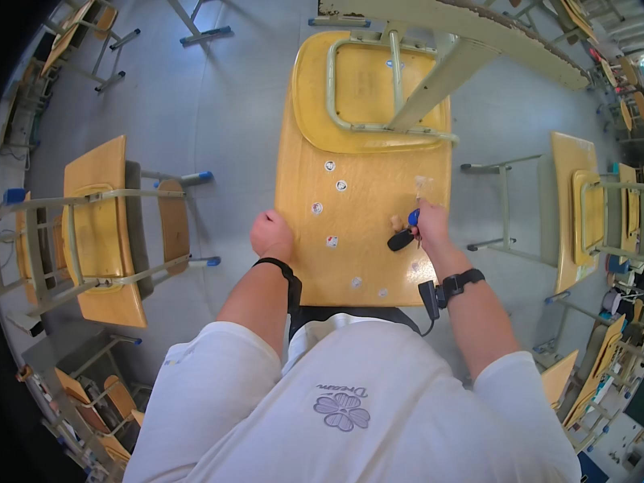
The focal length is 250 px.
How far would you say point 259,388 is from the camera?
191 millimetres

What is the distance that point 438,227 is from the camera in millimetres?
435

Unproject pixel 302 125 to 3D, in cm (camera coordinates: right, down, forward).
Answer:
(-4.6, -24.8, 49.0)

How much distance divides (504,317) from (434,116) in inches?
18.37

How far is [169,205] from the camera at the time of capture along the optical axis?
761mm

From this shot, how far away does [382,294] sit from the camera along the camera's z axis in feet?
1.867

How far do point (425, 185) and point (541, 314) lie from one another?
2277mm

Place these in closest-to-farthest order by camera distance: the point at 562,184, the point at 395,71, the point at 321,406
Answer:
the point at 321,406
the point at 395,71
the point at 562,184

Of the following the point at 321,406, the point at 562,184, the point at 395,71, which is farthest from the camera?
the point at 562,184

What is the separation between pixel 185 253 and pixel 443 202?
88.8 centimetres

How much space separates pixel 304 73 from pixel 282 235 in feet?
1.213

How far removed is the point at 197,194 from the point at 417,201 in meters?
1.222

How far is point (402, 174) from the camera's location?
0.532 m

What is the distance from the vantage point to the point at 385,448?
13.7 centimetres

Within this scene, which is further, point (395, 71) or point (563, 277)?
point (563, 277)

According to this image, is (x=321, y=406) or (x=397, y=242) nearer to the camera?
(x=321, y=406)

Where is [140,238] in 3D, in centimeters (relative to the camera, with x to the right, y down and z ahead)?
(-64.5, -1.2, 70.4)

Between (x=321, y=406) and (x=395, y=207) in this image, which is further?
(x=395, y=207)

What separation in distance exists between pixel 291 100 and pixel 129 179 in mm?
663

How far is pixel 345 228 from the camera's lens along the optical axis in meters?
0.544

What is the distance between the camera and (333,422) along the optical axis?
0.521 ft

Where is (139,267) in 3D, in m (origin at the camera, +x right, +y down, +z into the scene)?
(-0.683, 0.091, 0.730)

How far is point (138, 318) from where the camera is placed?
57.7cm
